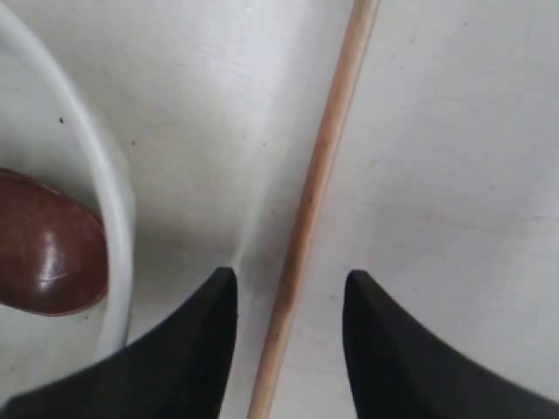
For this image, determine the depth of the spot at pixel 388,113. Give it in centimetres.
12.6cm

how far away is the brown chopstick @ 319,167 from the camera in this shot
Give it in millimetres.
130mm

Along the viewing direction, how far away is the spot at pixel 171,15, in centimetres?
12.6cm

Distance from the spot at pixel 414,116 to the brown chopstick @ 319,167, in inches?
1.2in

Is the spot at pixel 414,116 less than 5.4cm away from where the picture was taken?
no

